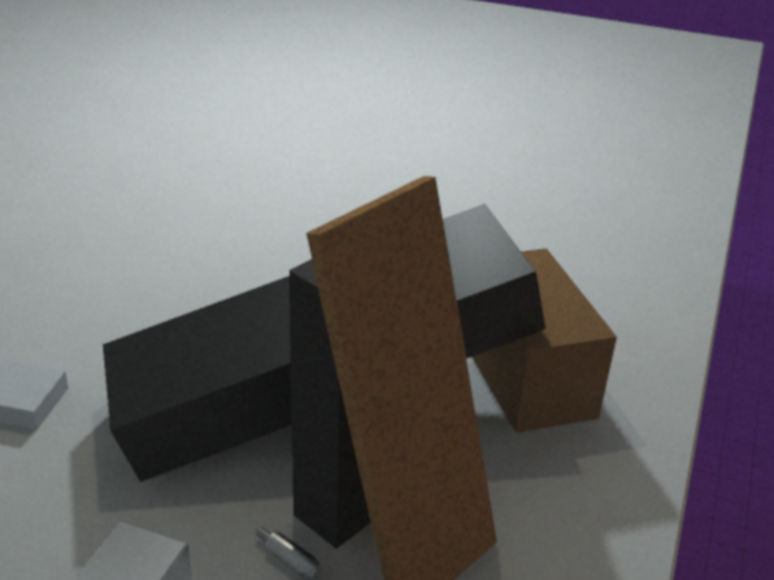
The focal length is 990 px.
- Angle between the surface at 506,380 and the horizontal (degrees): 90 deg
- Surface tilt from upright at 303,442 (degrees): 0 deg
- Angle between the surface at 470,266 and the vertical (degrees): 74 deg
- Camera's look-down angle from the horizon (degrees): 34 deg
